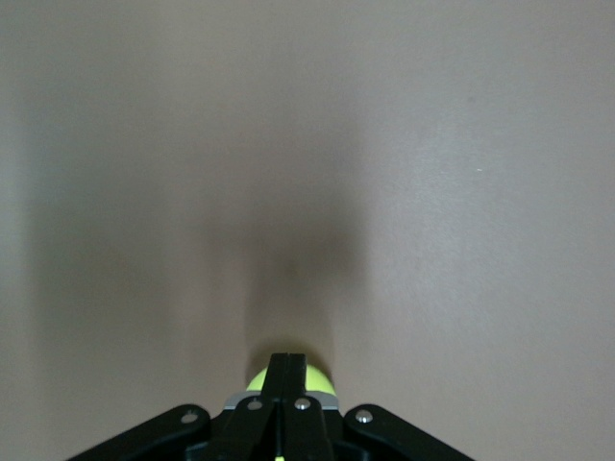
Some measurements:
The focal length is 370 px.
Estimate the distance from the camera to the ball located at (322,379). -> 24.9 centimetres
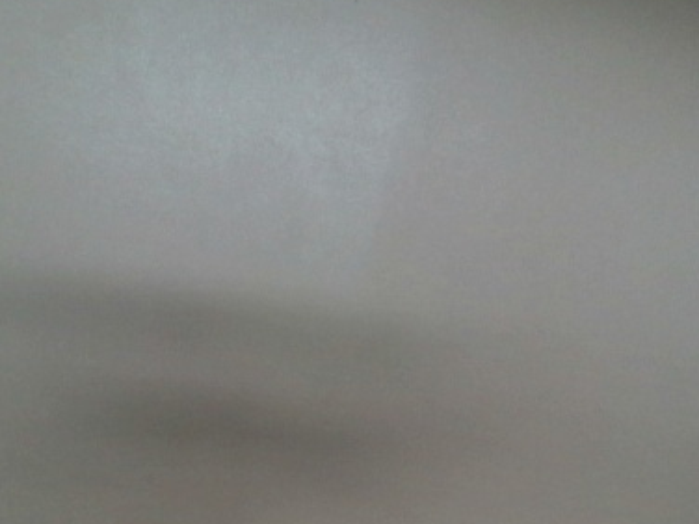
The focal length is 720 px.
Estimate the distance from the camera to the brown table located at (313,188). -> 50.6 centimetres
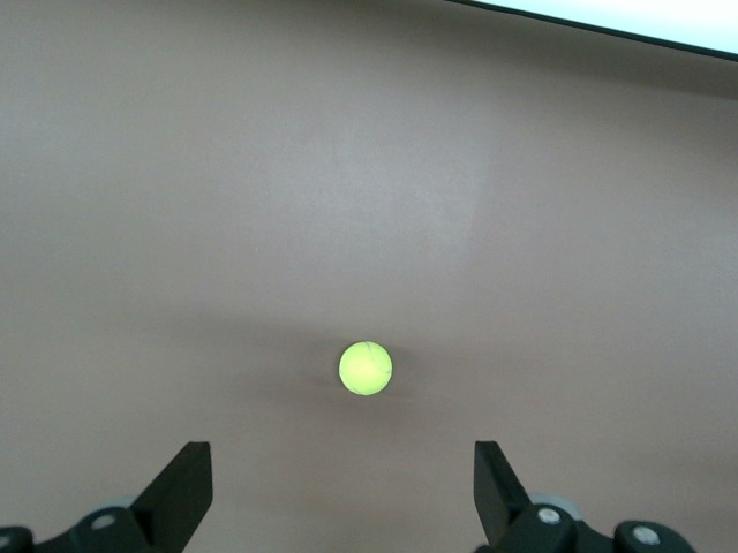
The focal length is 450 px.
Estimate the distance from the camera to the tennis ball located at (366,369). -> 54.1 centimetres
